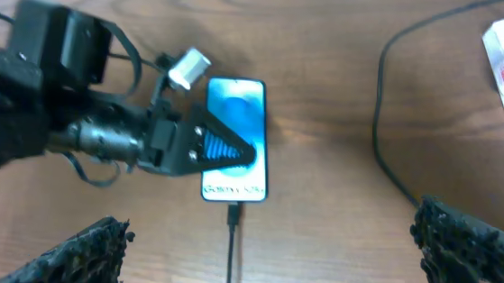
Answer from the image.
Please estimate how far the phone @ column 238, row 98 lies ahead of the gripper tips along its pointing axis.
Around 29.8 centimetres.
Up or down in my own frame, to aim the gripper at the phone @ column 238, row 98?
Down.
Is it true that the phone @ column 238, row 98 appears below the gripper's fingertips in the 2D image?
No.
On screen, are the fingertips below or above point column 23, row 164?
Below.
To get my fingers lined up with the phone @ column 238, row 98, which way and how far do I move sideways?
Left 2.8 centimetres.
